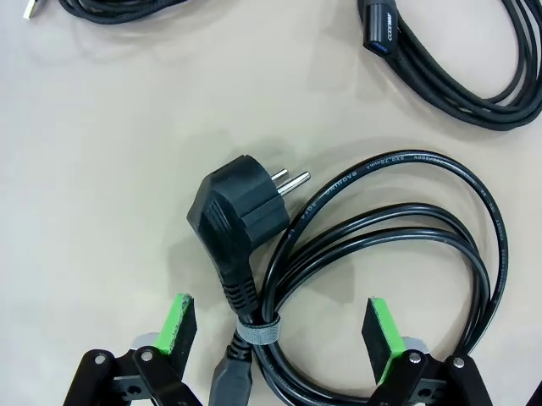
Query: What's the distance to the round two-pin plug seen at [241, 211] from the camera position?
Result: It's about 120 millimetres away.
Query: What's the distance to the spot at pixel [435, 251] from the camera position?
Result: It's about 159 millimetres away.
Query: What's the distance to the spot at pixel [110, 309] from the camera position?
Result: It's about 161 millimetres away.
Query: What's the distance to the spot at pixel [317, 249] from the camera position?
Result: It's about 150 millimetres away.
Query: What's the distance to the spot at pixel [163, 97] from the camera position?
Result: It's about 140 millimetres away.
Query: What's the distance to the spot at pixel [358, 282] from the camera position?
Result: It's about 161 millimetres away.
